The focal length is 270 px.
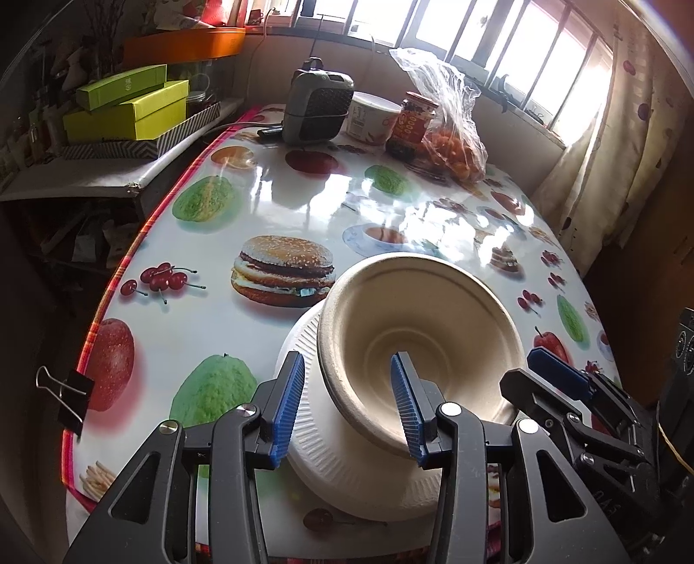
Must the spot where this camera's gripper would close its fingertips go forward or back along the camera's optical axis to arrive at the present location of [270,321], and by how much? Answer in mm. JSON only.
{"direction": "forward", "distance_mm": 74}

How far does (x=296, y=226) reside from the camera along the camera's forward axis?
27.6 cm

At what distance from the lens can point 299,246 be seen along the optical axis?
0.259m

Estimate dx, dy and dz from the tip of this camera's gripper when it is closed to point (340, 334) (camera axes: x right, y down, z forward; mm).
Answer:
(-2, -12, 13)

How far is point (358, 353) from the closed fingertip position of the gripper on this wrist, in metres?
0.036

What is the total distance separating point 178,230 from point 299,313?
15.8cm

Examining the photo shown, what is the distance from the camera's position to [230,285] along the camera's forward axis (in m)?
0.214

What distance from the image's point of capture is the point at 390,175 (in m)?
0.404

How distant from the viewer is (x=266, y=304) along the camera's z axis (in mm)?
213

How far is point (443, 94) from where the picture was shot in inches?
16.38

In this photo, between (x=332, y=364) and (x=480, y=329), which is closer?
(x=332, y=364)

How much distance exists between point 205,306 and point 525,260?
0.459 meters

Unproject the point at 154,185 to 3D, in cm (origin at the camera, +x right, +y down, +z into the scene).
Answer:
(-31.0, -17.3, 32.6)

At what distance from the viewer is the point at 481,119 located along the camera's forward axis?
1.903 feet

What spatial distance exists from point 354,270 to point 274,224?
14.7 cm

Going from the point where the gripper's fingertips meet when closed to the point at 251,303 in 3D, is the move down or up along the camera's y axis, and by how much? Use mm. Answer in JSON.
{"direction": "up", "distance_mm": 24}

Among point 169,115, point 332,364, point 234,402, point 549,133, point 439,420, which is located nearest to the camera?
point 439,420

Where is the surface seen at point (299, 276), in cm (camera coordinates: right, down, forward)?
(-4.2, -1.3, 23.8)

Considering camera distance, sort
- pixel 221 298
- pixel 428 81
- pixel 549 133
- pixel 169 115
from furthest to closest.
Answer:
1. pixel 549 133
2. pixel 428 81
3. pixel 169 115
4. pixel 221 298

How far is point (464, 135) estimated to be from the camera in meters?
0.456

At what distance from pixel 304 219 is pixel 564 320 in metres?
0.410

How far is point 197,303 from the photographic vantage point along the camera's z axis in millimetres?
195

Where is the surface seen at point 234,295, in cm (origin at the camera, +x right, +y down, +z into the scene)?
(-9.3, 0.3, 21.0)

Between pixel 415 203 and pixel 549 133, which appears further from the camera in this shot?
pixel 549 133

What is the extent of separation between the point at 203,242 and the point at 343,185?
20.2cm

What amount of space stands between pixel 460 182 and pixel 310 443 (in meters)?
0.536

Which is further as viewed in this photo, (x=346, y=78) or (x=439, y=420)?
(x=346, y=78)
